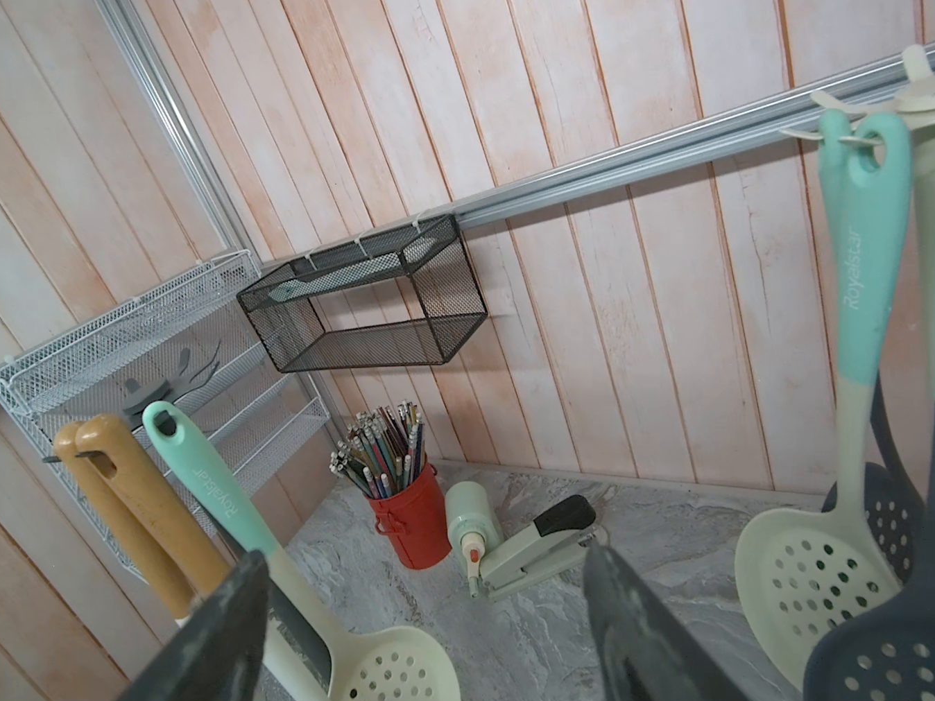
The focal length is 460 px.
The lateral offset of the mint-handled skimmer at (911, 667) from the gripper fingertips is twenty-four centimetres to the right.
Looking through the wrist camera, the vertical separation between the gripper's forward line and the mint-handled skimmer at (911, 667) is seventeen centimetres down.
Projected onto the approach axis, the distance from the fingertips to the handle at (124, 464) comes to twelve centimetres.
The lateral shift required before the jaws line up with the handle at (124, 464) is sixteen centimetres to the left.
